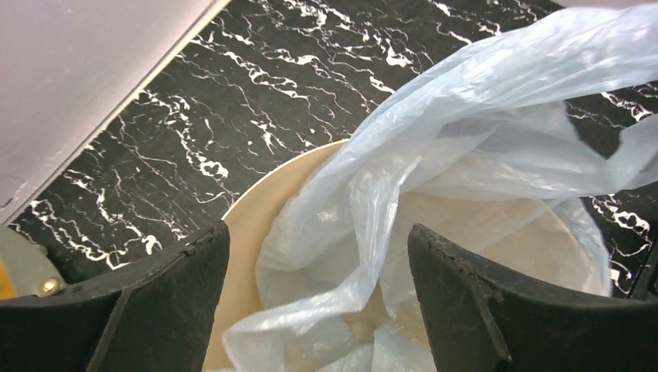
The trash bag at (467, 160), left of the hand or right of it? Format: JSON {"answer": "right"}
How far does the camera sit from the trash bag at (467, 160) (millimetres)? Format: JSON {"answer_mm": 178}
